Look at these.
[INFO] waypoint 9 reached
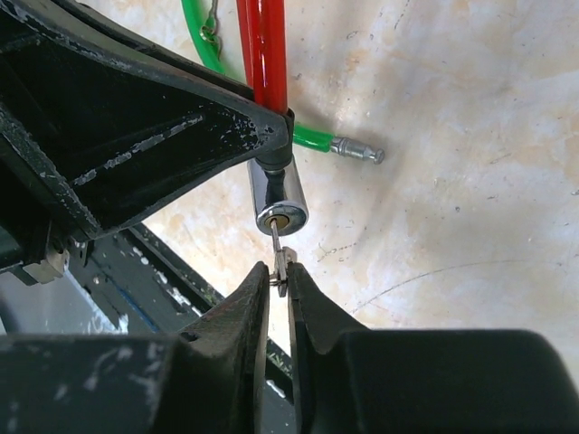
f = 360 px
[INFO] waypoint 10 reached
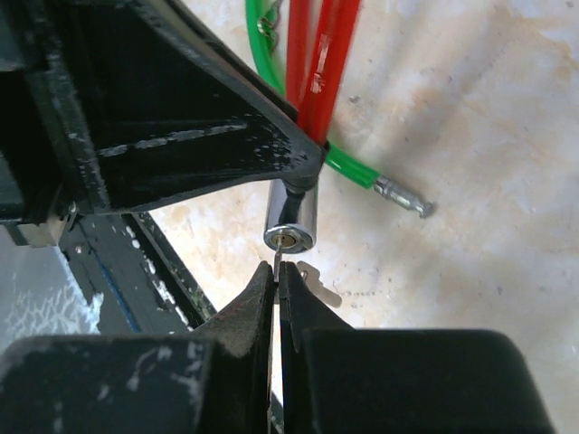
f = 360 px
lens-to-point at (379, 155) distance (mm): 204
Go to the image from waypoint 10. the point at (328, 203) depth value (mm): 223
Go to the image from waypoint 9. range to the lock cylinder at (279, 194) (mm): 157
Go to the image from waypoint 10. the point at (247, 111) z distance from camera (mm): 119
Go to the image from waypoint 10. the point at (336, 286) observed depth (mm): 220
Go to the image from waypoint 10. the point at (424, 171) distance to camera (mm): 189
